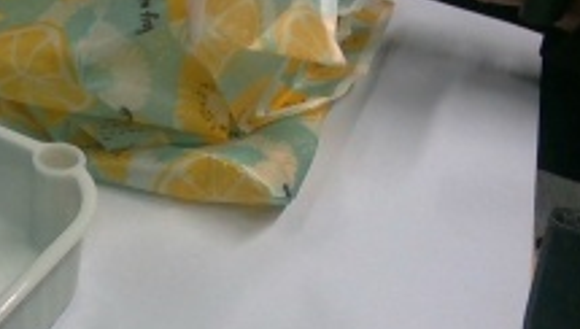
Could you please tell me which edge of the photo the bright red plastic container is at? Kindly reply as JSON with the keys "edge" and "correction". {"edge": "left", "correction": "The plastic container is not bright red; it is a pale, whitish colour."}
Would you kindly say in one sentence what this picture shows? The picture shows a fruit-patterned, bag-like item and part of a pale plastic container on a white surface.
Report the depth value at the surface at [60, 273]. 15.5 centimeters.
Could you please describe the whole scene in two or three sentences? A crumpled, bag-like item with a yellow citrus-slice pattern on a pale green background lies on a white surface. Part of a pale plastic container with a rounded corner shows at the left edge. Dark, indistinct things are visible beyond the surface on the right.
